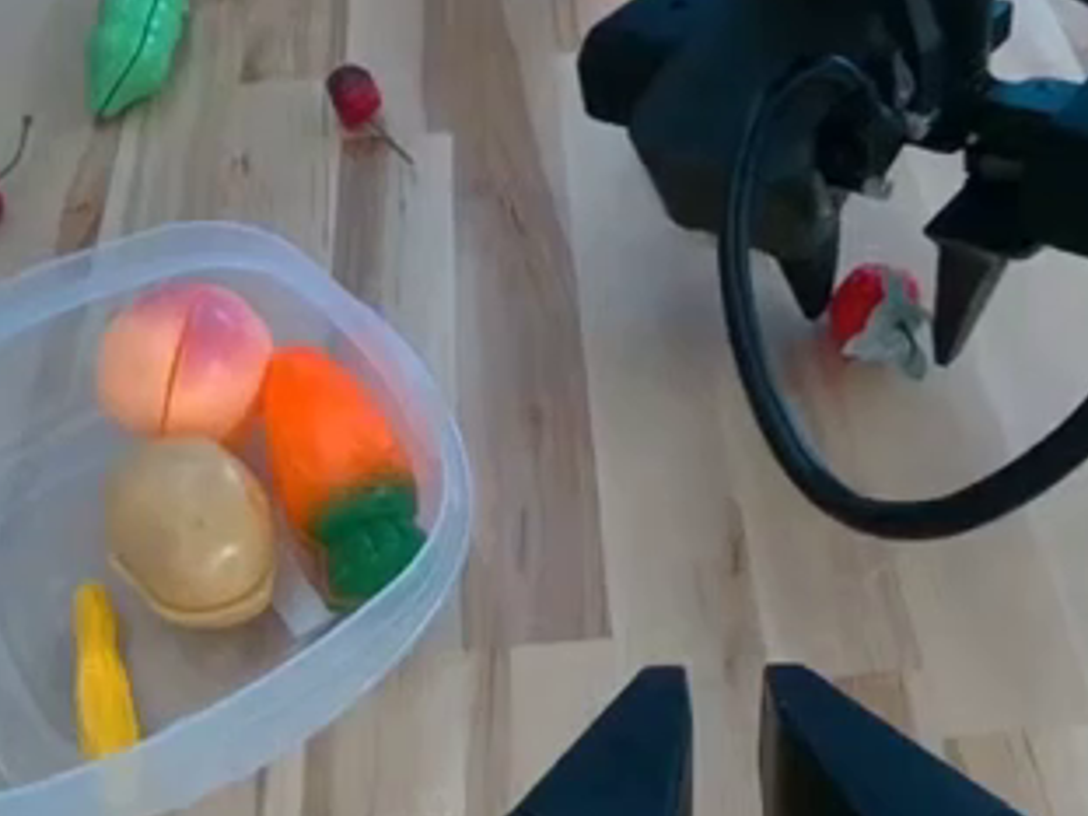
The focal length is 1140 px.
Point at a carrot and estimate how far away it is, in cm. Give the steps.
Pixel: (341, 464)
Edges: (280, 496), (396, 438)
Size in pixels = sqrt((396 - 280)^2 + (496 - 438)^2) = 130 px
Physical size ≈ 3.6 cm
Depth = focal length * physical size / size in pixels = 1140 * 3.6 / 130 = 31.6 cm
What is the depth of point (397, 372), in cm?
35.1
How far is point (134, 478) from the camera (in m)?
0.31
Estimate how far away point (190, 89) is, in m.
0.47
